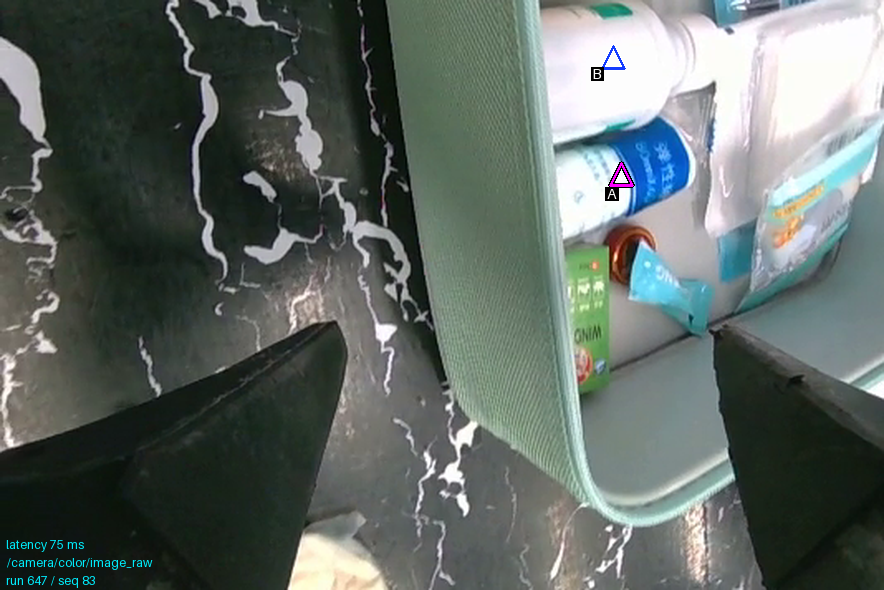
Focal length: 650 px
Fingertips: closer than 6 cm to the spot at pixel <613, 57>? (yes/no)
No.

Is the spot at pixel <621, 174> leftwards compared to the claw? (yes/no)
No.

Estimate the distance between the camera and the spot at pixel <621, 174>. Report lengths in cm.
23.2

